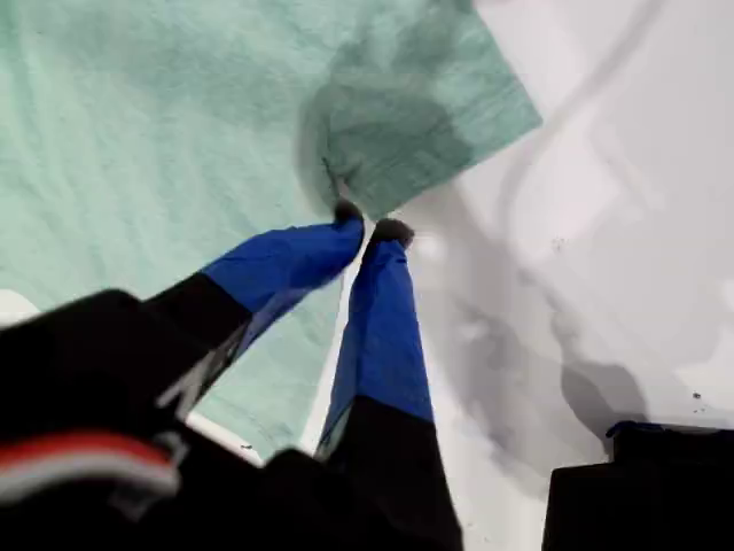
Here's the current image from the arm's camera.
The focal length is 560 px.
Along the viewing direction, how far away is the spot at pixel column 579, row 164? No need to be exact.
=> 22 cm
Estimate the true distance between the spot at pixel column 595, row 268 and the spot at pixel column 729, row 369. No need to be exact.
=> 7 cm
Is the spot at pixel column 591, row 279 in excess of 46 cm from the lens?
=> no
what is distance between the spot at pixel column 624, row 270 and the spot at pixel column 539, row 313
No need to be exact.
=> 4 cm
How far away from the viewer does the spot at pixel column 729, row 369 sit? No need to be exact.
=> 23 cm
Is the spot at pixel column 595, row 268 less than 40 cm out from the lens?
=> yes
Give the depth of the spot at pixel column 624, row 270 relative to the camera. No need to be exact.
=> 23 cm
